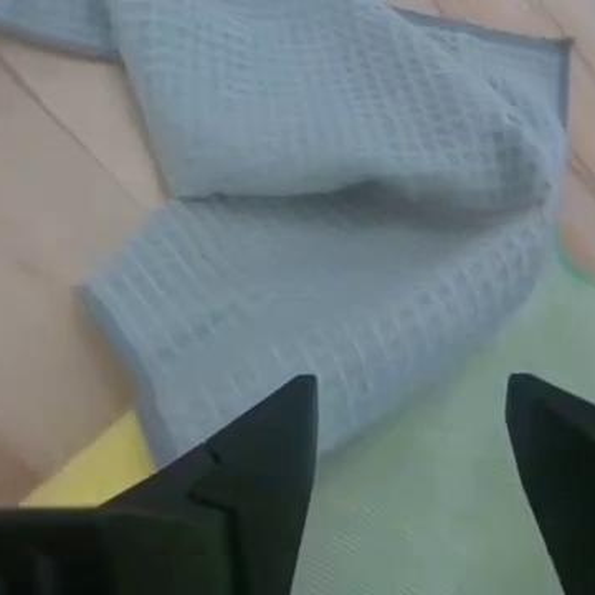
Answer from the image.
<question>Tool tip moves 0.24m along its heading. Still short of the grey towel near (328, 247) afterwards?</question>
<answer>Nope</answer>
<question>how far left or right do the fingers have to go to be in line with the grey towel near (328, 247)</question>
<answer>Left by 0.026m</answer>
